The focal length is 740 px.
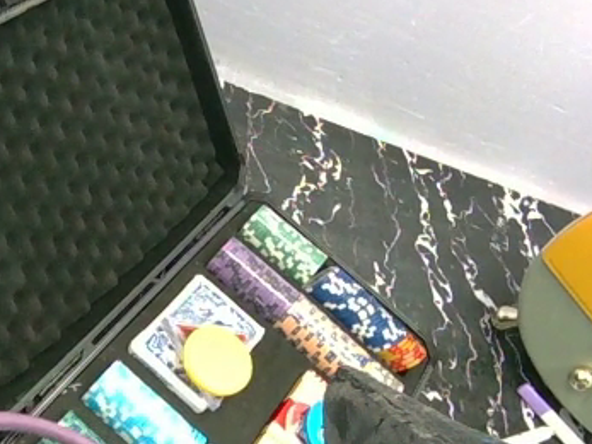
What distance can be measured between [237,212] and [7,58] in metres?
0.23

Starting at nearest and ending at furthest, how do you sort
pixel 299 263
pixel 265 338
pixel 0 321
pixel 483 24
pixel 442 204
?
pixel 0 321, pixel 265 338, pixel 299 263, pixel 483 24, pixel 442 204

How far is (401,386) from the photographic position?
0.58 m

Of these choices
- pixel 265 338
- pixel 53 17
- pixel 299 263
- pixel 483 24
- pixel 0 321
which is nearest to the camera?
pixel 0 321

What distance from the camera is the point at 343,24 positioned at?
2.547ft

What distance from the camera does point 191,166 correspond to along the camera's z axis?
0.61m

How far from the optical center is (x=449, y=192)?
87.6 centimetres

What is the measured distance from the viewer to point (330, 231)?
0.74m

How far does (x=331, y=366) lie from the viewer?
1.856 ft

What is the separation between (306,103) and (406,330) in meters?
0.30

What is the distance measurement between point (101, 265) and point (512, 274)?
49.3cm

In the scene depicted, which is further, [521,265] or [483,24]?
[521,265]

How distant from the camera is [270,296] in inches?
22.38

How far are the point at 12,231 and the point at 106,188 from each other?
0.09 metres

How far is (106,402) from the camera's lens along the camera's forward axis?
1.465 feet

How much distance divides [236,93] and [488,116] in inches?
10.97

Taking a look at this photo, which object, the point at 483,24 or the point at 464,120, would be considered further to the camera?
the point at 464,120

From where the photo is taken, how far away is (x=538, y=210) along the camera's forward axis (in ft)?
3.10

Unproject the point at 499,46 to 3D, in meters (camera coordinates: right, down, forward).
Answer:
(0.191, -0.169, 0.810)

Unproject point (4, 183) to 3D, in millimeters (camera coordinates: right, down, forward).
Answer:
(-182, -26, 444)

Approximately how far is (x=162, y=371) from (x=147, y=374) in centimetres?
1.1

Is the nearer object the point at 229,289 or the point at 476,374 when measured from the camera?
the point at 229,289

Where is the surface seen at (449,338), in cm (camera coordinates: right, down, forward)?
(14.0, 11.2, 74.3)
